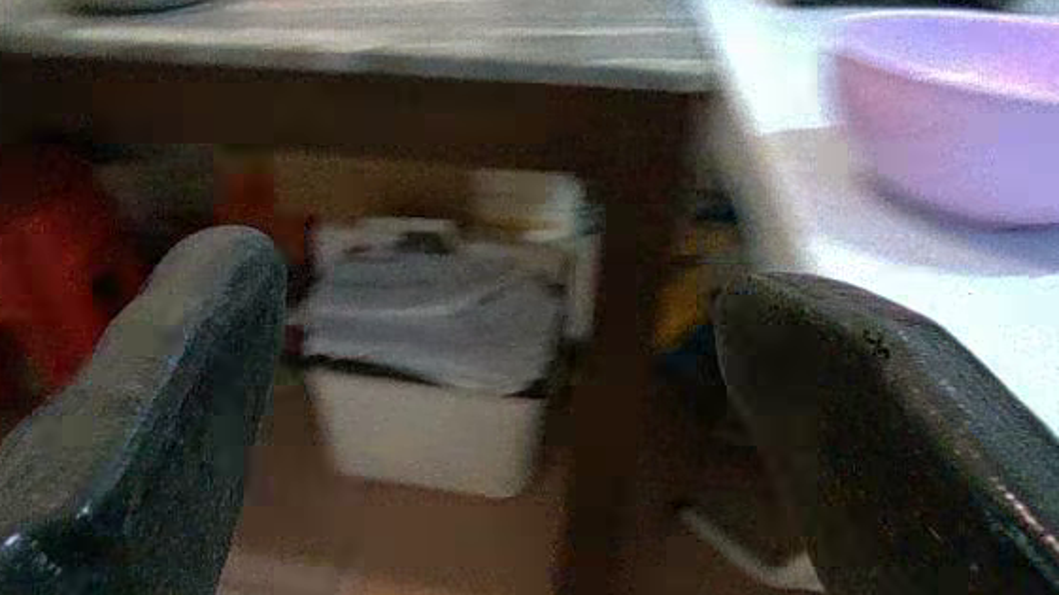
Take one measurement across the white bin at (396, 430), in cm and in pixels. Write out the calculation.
Real size ≈ 31.1 cm
Endpoints: (319, 420), (538, 450)
Apparent size = √((538 − 319)² + (450 − 420)²) = 221 px
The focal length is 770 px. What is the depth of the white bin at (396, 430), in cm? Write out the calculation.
Distance from the camera = focal length × real size / apparent size = 770 × 31.1 / 221 = 108.4 cm
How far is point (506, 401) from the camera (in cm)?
97.9
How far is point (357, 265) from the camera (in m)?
1.13
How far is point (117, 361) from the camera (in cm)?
6.8
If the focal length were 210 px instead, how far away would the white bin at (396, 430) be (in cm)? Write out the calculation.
Distance from the camera = focal length × real size / apparent size = 210 × 31.1 / 221 = 29.6 cm
